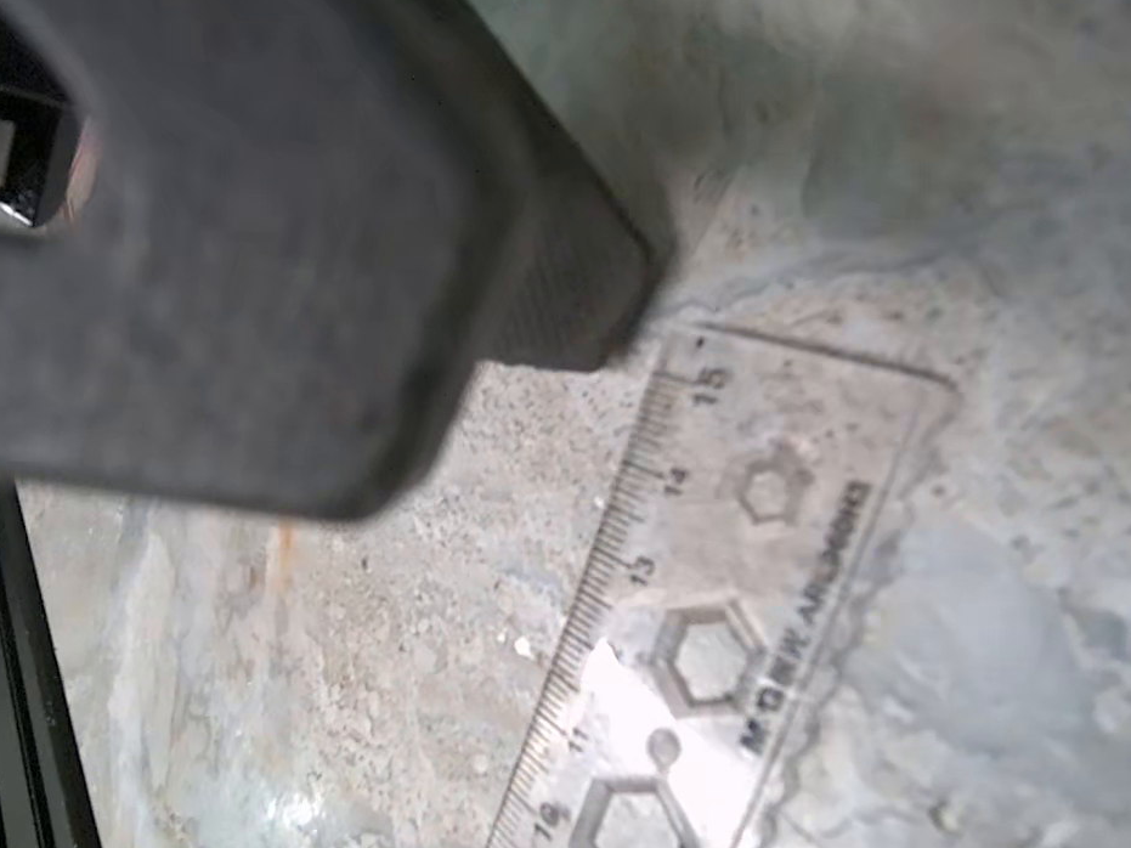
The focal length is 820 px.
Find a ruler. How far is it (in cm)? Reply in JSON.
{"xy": [778, 439], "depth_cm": 7.8}
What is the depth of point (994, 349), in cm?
6.6
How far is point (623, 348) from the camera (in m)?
0.091
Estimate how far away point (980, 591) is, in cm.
6.5
